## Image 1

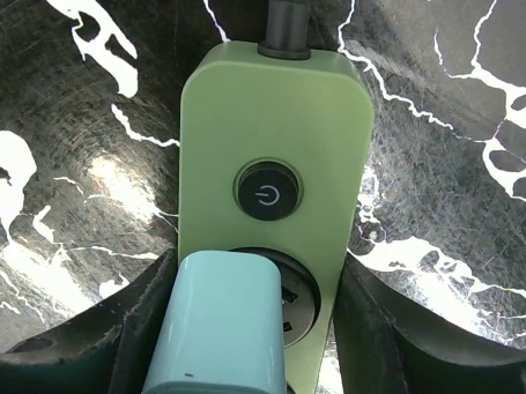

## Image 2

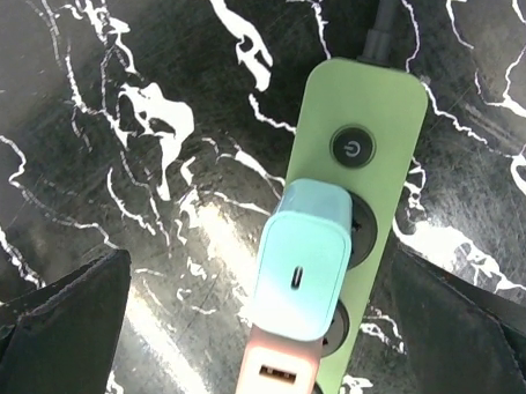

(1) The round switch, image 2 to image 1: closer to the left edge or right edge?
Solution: left edge
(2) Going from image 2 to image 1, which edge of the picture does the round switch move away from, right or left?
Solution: right
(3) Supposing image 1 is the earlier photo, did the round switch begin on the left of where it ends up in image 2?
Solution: yes
